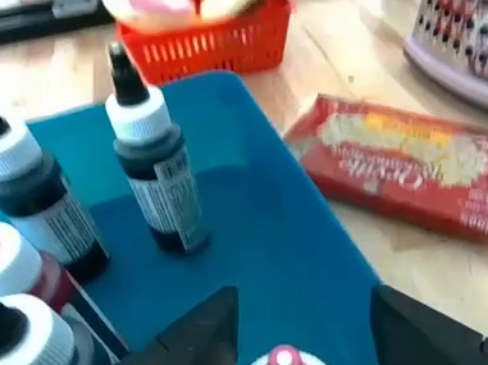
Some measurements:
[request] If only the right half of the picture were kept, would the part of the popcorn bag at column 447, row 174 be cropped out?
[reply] no
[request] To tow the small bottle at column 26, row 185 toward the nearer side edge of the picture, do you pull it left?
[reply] yes
